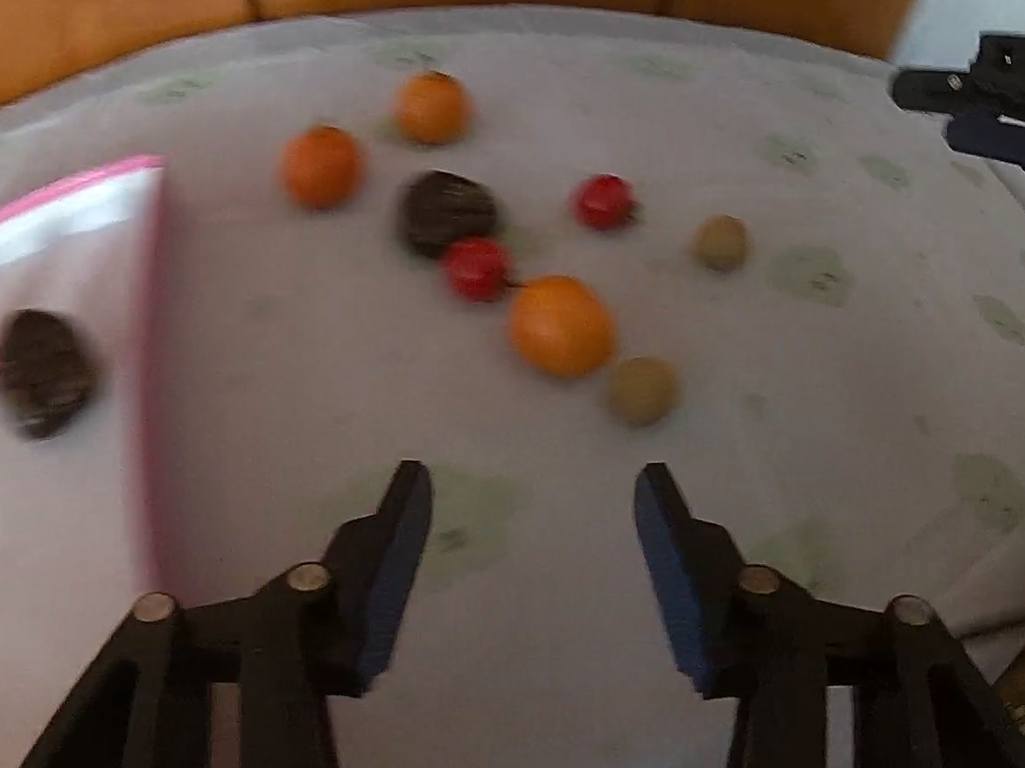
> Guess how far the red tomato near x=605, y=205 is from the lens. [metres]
about 0.240 m
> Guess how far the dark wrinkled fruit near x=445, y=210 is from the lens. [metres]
about 0.215 m
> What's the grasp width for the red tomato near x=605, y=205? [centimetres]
about 2.8 cm
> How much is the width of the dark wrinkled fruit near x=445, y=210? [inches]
about 1.6 in
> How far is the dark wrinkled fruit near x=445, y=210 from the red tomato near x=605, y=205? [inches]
about 2.9 in
